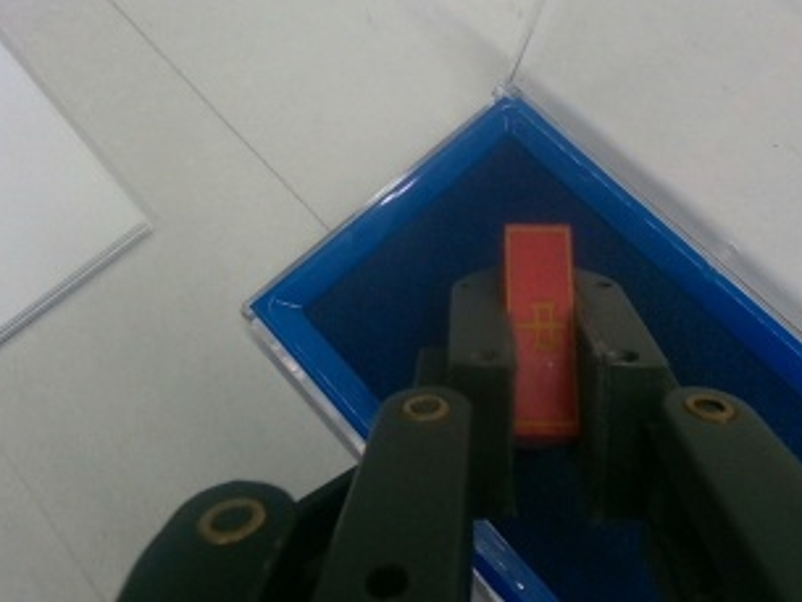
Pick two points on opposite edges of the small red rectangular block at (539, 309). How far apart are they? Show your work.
Actual size ≈ 3.5 cm
Edges: (537, 224), (543, 439)
Apparent size = √((543 − 537)² + (439 − 224)²) = 215 px
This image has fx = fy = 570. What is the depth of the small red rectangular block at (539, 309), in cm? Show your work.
Depth = focal length × actual size ÷ apparent size = 570 × 3.5 ÷ 215 = 9.3 cm
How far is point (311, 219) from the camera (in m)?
0.152
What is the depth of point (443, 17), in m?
0.174
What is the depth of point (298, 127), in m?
0.162
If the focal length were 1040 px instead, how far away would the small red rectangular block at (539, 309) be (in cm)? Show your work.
Depth = focal length × actual size ÷ apparent size = 1040 × 3.5 ÷ 215 = 16.9 cm
